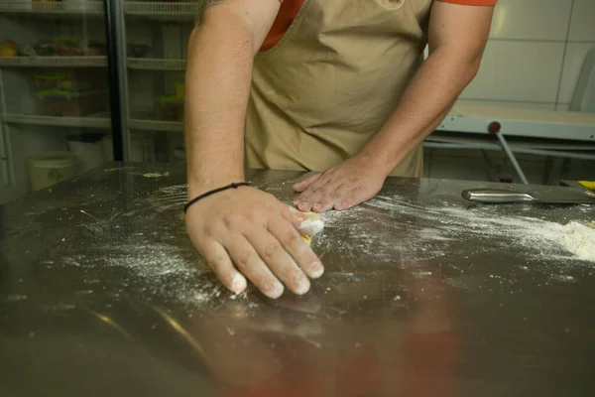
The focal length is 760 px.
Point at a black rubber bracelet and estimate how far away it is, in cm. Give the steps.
Pixel: (212, 193)
Opposite edges: (183, 206), (246, 182)
Apparent size = √((246 - 183)² + (206 - 182)²) = 67 px
True size ≈ 7.4 cm
Distance from the camera = focal length × true size / apparent size = 760 × 7.4 / 67 = 83.9 cm
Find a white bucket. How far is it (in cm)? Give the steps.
Pixel: (51, 169)
Opposite edges: (29, 177), (75, 160)
Apparent size = √((75 - 29)² + (177 - 160)²) = 49 px
True size ≈ 15.2 cm
Distance from the camera = focal length × true size / apparent size = 760 × 15.2 / 49 = 235.8 cm
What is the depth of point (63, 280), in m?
0.759
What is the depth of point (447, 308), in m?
0.728
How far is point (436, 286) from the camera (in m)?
0.769
